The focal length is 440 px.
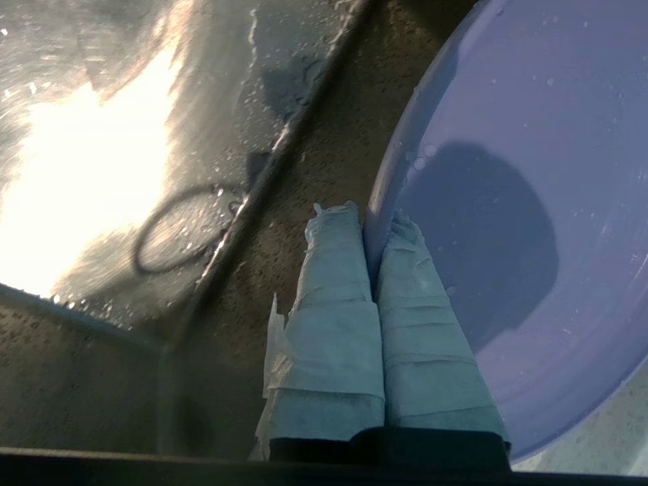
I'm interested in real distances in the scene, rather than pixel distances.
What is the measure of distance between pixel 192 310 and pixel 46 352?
11.7 centimetres

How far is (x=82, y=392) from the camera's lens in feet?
0.996

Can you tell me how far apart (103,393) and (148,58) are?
10.33 inches

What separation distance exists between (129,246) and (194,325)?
0.088m

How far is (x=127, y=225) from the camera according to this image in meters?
0.368

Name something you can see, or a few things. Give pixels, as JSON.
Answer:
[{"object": "plate", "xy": [565, 203]}]

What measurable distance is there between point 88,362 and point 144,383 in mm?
45

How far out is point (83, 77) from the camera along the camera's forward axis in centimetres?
34.0

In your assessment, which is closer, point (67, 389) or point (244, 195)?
point (67, 389)

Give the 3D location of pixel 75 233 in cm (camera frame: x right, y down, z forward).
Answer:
(-20.5, -0.8, 35.5)

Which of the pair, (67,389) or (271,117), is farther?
(271,117)

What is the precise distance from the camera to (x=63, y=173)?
1.138 feet

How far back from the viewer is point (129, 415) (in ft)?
1.006

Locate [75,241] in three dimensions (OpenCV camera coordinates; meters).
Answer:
(-0.205, -0.001, 0.356)

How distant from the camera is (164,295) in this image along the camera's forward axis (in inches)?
15.26

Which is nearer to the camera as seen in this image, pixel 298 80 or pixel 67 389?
pixel 67 389

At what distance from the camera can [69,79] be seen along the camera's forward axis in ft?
1.107

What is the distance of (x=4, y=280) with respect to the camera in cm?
34.2
